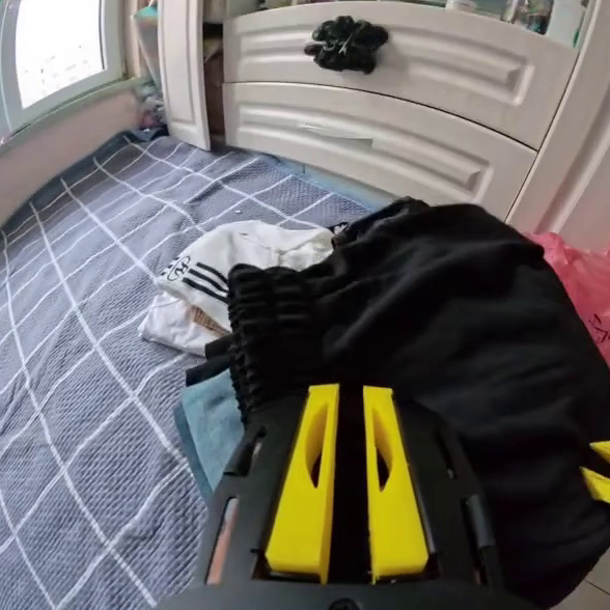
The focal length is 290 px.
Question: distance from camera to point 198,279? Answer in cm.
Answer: 47.9 centimeters, roughly.

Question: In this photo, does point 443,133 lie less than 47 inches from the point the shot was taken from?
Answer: Yes

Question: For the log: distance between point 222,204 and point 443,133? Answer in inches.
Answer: About 24.3 inches.

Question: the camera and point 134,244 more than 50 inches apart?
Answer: No

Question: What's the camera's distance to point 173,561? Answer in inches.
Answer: Estimated at 10.9 inches.

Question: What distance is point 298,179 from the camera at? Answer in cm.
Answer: 96.6 centimeters or so.

